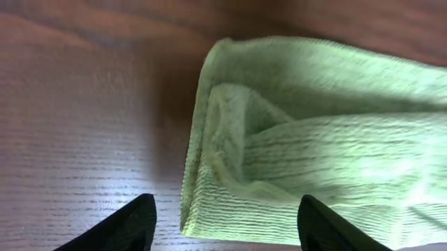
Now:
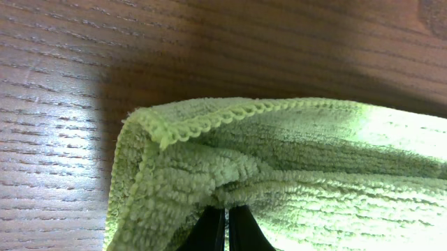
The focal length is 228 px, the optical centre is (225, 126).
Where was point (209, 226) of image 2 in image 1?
on the gripper
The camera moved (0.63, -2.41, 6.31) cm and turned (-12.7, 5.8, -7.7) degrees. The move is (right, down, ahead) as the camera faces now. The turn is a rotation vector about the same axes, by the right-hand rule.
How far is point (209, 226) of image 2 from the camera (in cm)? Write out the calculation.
In image 1: it moves with the camera, so can't triangulate
Estimated depth ≈ 6.6 cm
